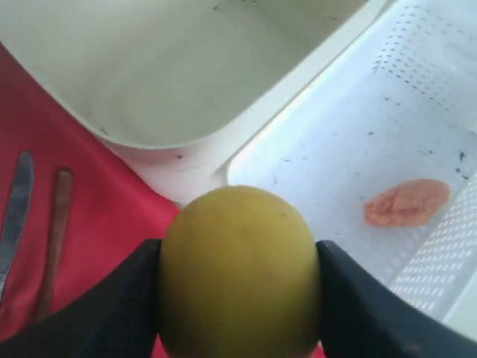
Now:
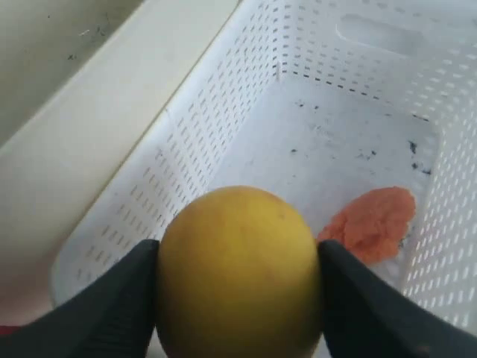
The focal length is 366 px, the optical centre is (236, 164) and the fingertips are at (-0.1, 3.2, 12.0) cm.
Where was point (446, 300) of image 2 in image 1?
[449, 267]
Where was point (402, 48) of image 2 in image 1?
out of view
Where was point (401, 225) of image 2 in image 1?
[434, 207]
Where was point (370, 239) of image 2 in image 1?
[410, 210]
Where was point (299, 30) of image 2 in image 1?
[409, 41]
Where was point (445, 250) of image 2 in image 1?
[460, 230]
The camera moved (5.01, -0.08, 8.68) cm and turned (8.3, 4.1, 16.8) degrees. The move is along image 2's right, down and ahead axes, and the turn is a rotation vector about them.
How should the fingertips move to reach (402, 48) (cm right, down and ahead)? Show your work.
Same point in image 1: out of view, so can't triangulate
Depth ≈ 22.1 cm
Right of the camera ≈ 9.8 cm
Down from the camera ≈ -6.9 cm
From the fingertips = (right, down, depth) − fingertips = (9.8, -6.9, 22.1) − (-0.1, 3.2, 12.0) = (9.9, -10.1, 10.1) cm
If I closed now, would that point be between the fingertips? no
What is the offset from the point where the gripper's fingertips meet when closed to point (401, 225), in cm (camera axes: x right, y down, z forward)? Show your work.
Same point in image 1: (434, 207)
Lens distortion: small, but the shift is too small to rely on once the turn is undone
Depth ≈ 19.1 cm
Right of the camera = (x − centre x) × depth / focal length = (401 − 236) × 19.1 / 366 = 8.6 cm
Down from the camera = (y − centre y) × depth / focal length = (225 − 164) × 19.1 / 366 = 3.2 cm
From the fingertips = (right, down, depth) − fingertips = (8.6, 3.2, 19.1) − (-0.1, 3.2, 12.0) = (8.7, 0.0, 7.1) cm
If I closed now, would that point be between the fingertips? no
